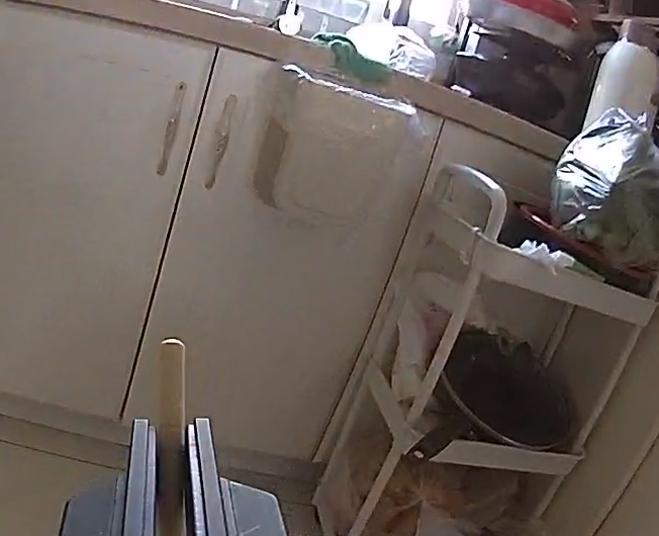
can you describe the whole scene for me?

this looks like a kitchen seen at a tilt, with pale cabinet doors under a counter that has various items on it. on the right there's a white shelf cart loaded with a pan and plastic bags. at the bottom, a gripper's jaws are holding a thin, light brown stick.

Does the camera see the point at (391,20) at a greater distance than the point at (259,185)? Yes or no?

yes

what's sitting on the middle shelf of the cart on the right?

it's a dark, round pan with a handle.

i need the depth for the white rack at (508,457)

approximately 91 cm

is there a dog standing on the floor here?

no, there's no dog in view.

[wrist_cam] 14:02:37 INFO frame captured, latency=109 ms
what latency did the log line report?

109 ms

